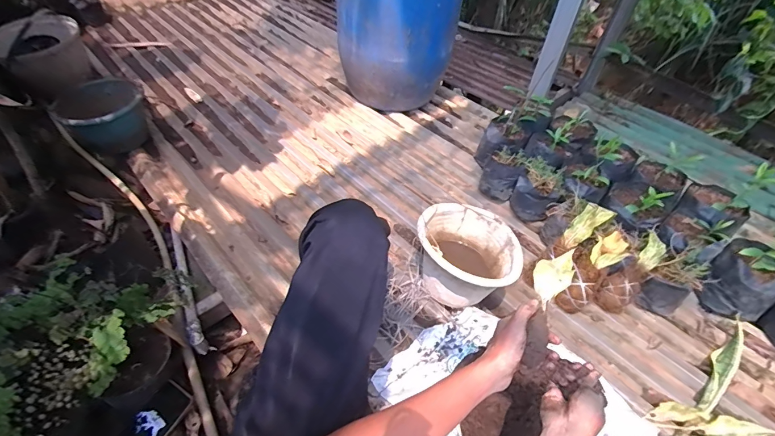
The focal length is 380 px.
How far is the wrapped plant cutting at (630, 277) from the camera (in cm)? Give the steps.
Edge pixels: (663, 242), (601, 308)
True size ≈ 22.8 cm
Size in the image = √((663 − 601)² + (308 − 242)²) = 91 px
Depth = focal length × true size ÷ size in the image = 380 × 22.8 ÷ 91 = 95.2 cm
